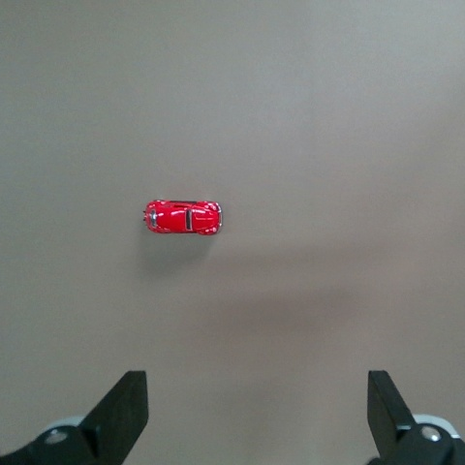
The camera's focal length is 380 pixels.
How far is the glossy red toy from where the fingertips are? Spell it out.
fifteen inches

